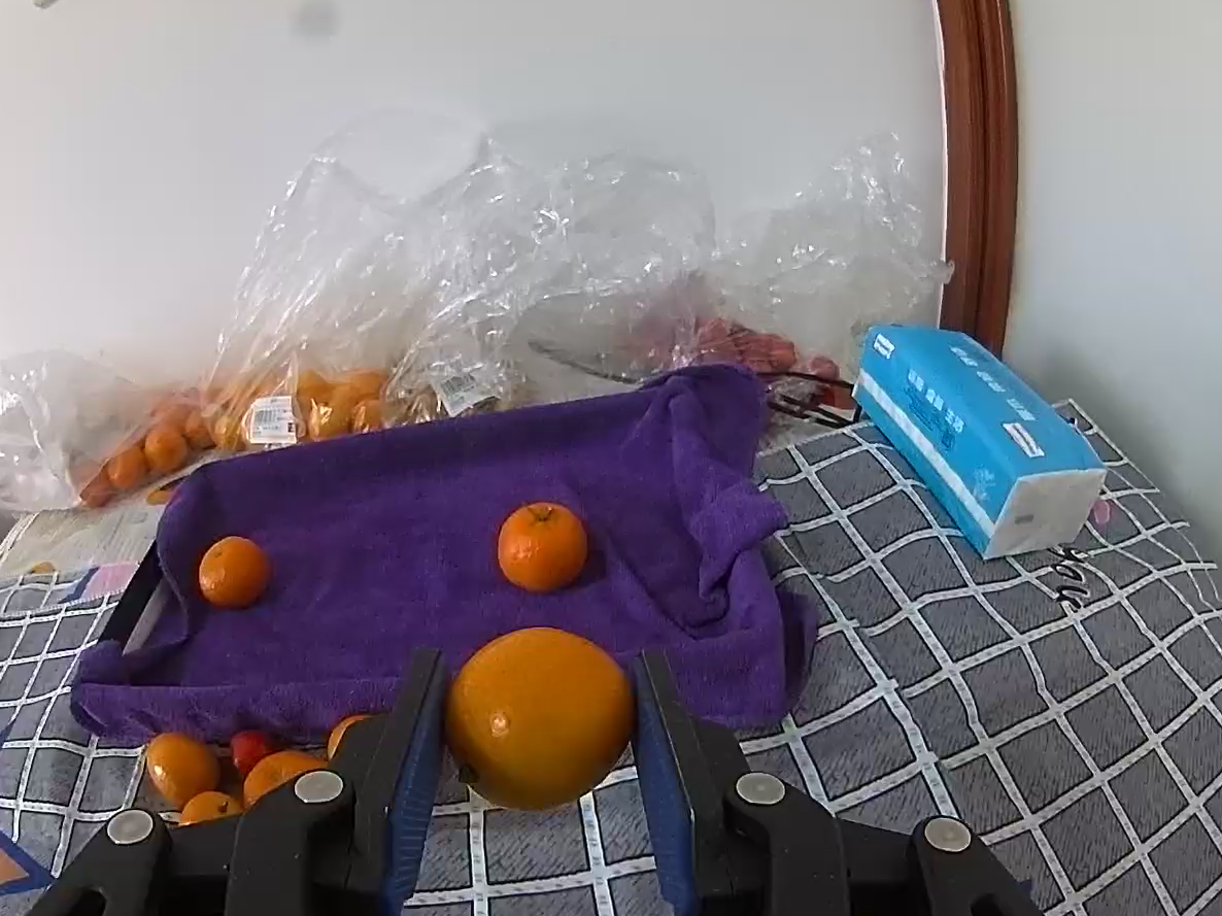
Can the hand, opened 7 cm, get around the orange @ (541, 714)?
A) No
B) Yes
B) Yes
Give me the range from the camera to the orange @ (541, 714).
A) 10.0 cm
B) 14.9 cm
A) 10.0 cm
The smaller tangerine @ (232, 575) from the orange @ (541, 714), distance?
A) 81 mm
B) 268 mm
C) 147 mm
B) 268 mm
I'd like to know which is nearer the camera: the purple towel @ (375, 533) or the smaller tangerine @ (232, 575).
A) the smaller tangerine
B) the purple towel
A) the smaller tangerine
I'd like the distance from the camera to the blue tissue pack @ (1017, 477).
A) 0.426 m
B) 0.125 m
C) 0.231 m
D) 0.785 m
C) 0.231 m
